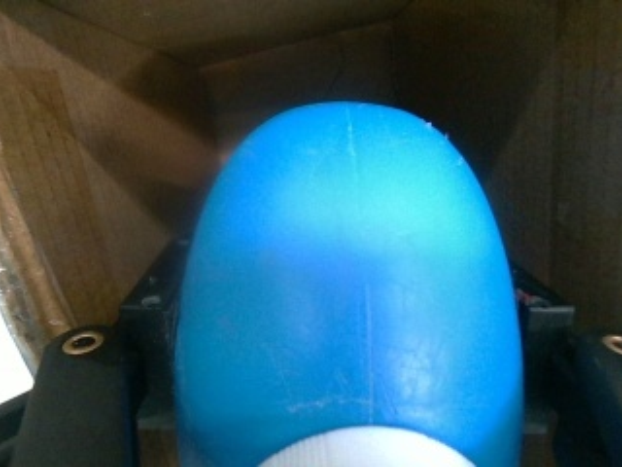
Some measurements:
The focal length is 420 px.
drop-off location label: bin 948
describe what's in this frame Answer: A rounded blue plastic object with a white ridged part sits between black gripper fingers, with the inside of a cardboard box behind it.
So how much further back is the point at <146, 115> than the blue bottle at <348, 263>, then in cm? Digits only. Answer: 5.5
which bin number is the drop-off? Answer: The drop-off is bin 948.
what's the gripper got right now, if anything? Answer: It's holding a smooth, rounded blue plastic object with a white ridged part, which looks like a bottle.
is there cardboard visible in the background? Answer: Yes, there is.
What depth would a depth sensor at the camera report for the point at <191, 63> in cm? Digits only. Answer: 18.0
